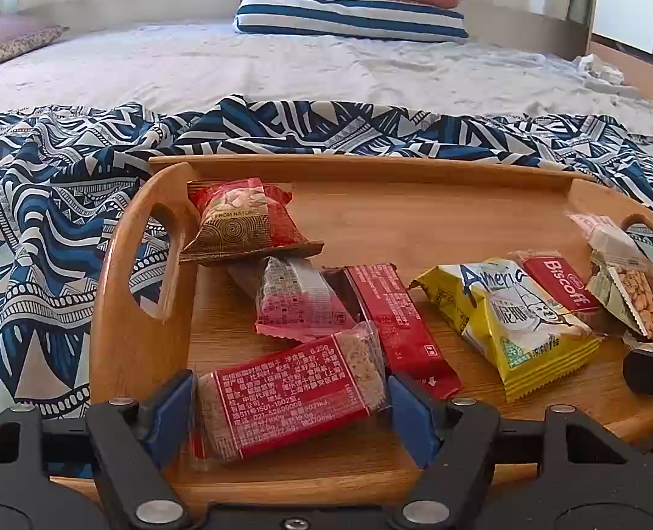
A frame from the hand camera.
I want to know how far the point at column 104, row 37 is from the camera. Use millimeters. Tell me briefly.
Measured from the camera, the point at column 104, row 37 is 1096 millimeters away.
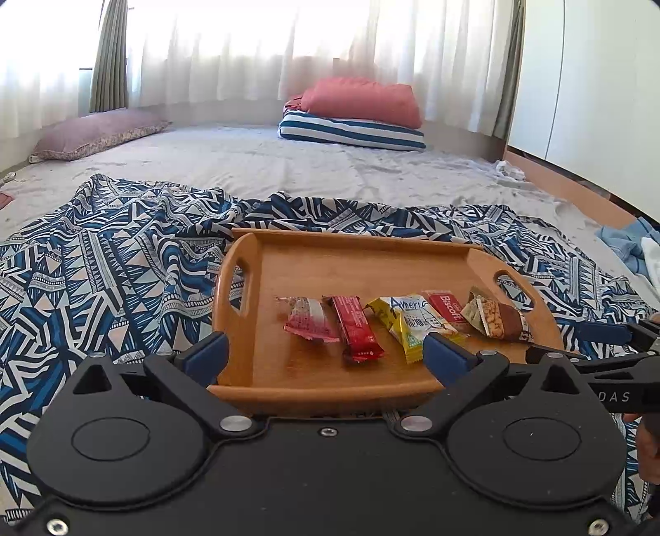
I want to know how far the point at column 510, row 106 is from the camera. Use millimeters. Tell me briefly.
Measured from the camera, the point at column 510, row 106 is 1394 millimeters away.
